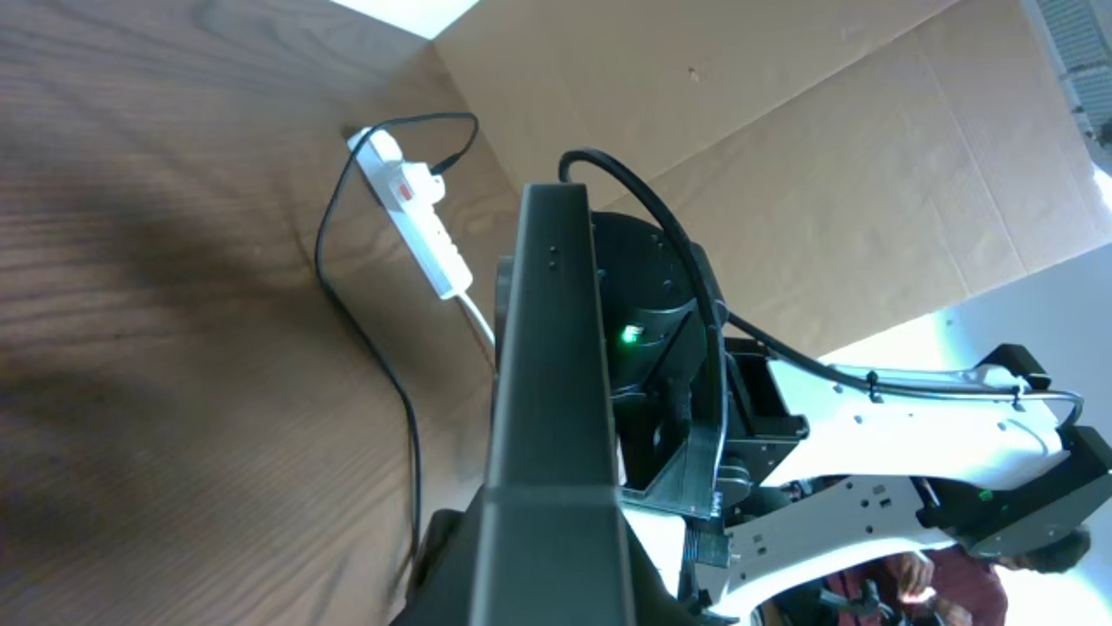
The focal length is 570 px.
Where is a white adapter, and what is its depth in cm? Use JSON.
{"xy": [407, 188], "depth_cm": 59.2}
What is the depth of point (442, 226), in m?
0.661
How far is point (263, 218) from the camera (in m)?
0.455
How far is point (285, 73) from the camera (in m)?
0.568
